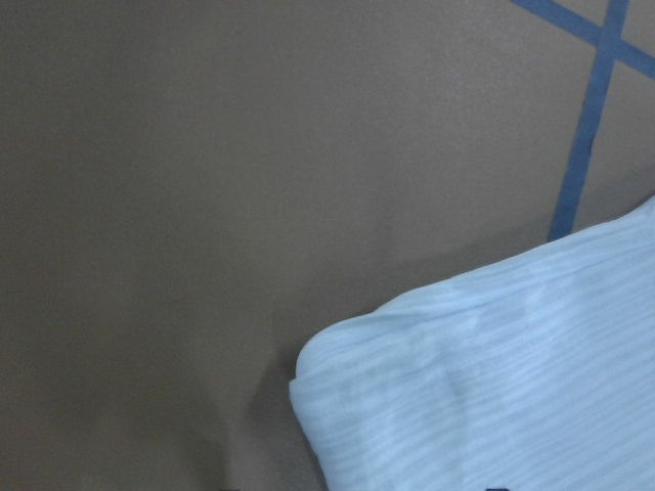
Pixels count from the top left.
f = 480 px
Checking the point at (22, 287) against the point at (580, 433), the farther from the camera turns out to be the point at (580, 433).
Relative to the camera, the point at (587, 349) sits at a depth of 18.1 cm.
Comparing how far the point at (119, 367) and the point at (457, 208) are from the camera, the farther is the point at (457, 208).
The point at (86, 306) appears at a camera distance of 14.4 cm.
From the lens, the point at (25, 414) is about 13.8 cm away.
